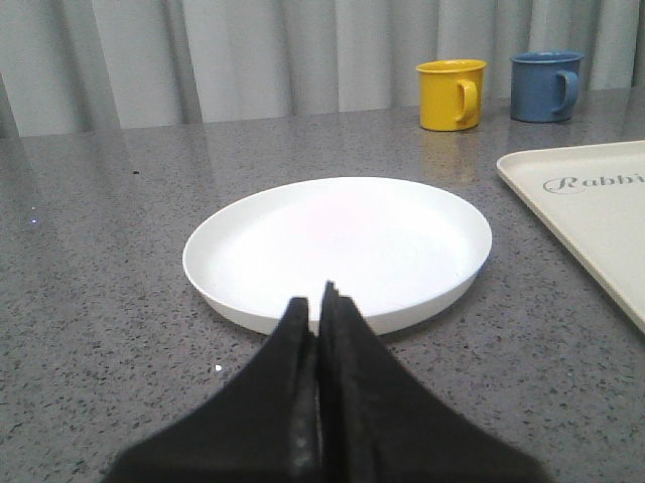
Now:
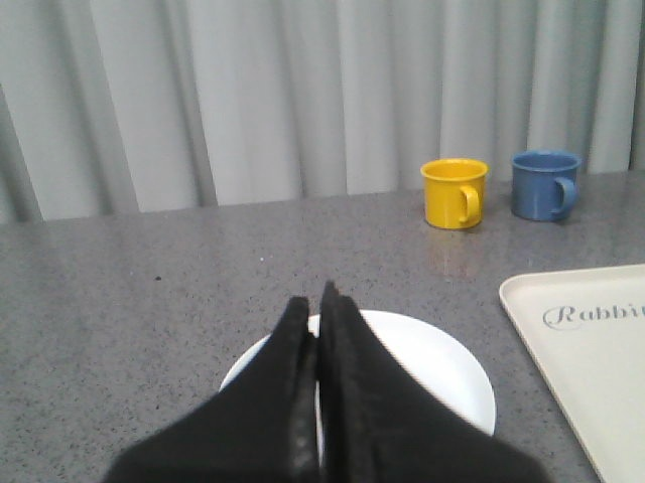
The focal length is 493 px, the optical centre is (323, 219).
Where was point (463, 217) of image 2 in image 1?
[459, 115]
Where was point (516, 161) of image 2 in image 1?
[516, 59]
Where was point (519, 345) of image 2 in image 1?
[518, 207]
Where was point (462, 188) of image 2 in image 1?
[459, 81]
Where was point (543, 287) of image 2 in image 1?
[544, 164]
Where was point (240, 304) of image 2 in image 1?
[221, 189]
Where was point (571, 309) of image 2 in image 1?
[573, 179]
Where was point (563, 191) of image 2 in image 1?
[565, 84]
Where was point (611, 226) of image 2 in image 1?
[614, 123]
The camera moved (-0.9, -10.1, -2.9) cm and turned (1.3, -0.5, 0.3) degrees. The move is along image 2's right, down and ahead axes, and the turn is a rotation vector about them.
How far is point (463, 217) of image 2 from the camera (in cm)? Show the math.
In image 1: (459, 115)
Lens distortion: small
Corrected for the turn = (459, 115) rotated by (-1.3, 0.5, -0.3) degrees = (462, 126)
Shift in y = 126 - 217 = -91 px
Pixels from centre = 126 - 219 = -93 px
Depth = (focal length × move down - pixels from centre × move ahead) / shift = (493 × (-10.1) - (-93) × (-2.9)) / (-91) = (-4979.3 - 269.7) / (-91) = -5249 / (-91) = 57.7 cm
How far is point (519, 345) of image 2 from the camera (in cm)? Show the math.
In image 1: (518, 207)
Lens distortion: small
Corrected for the turn = (518, 207) rotated by (-1.3, 0.5, -0.3) degrees = (523, 217)
Shift in y = 217 - 345 = -128 px
Pixels from centre = 217 - 219 = -2 px
Depth = (focal length × move down - pixels from centre × move ahead) / shift = (493 × (-10.1) - (-2) × (-2.9)) / (-128) = (-4979.3 - 5.8) / (-128) = -4985.1 / (-128) = 38.9 cm
